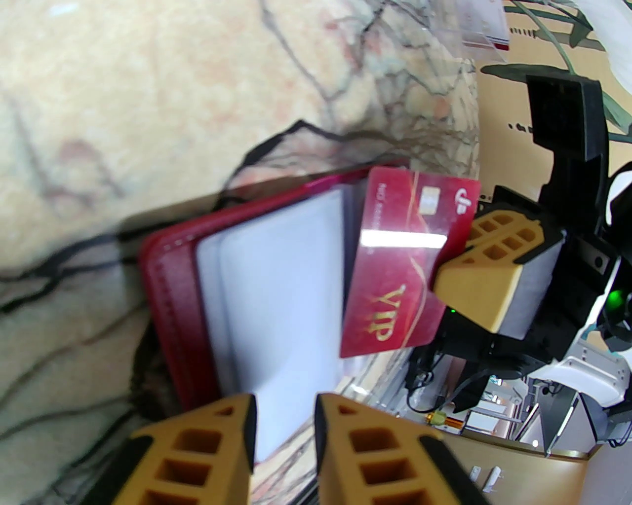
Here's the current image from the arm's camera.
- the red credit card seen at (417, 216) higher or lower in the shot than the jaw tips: higher
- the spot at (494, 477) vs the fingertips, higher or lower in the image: lower
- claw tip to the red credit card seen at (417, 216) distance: 8.1 centimetres
